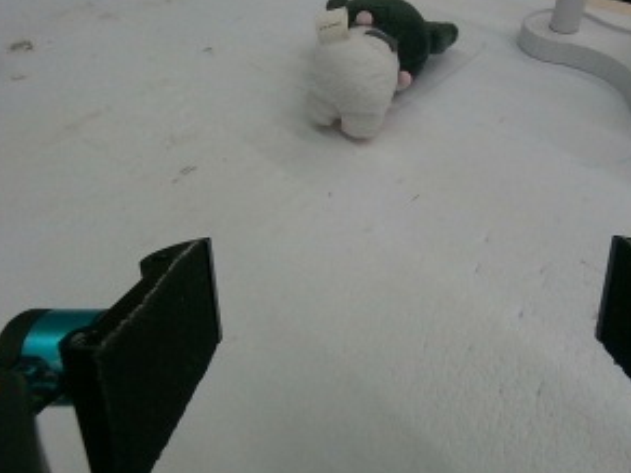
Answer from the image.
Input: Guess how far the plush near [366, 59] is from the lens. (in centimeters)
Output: 23.9cm
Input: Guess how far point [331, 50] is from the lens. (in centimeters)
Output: 24.3cm
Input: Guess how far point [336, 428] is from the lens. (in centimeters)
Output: 16.0cm
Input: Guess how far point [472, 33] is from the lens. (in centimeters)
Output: 35.4cm
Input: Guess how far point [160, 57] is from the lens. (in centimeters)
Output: 36.4cm
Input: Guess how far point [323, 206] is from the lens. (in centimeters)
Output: 23.6cm
